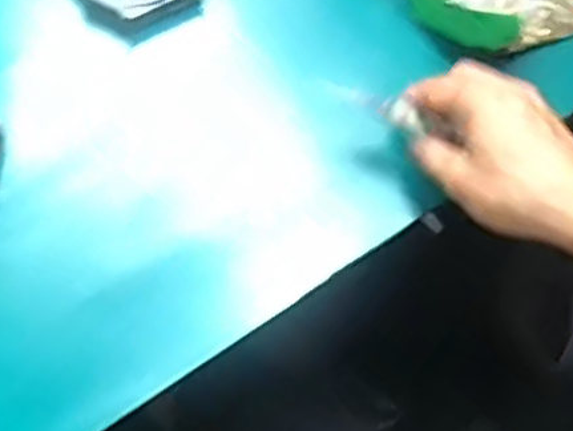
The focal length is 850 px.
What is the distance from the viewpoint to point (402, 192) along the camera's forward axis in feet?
1.774

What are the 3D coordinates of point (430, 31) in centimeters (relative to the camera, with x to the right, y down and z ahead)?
(9.8, -12.6, 58.6)

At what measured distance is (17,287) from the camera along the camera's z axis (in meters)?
0.503

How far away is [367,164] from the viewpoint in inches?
22.06

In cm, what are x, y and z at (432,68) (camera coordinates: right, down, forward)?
(9.6, -9.8, 56.8)

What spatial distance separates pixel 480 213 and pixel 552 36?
0.652 ft

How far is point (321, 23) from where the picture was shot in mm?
596

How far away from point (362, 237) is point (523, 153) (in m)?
0.132

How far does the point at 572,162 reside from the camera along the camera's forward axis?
0.439m

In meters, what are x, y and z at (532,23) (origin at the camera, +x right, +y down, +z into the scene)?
(0.165, -0.129, 0.579)

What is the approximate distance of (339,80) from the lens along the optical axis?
0.584 meters

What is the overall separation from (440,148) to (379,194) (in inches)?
2.68

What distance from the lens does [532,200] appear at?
0.435 meters

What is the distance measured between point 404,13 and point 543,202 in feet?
0.701

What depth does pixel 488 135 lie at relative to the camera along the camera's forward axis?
17.84 inches

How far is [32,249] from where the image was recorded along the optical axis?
51.8 centimetres
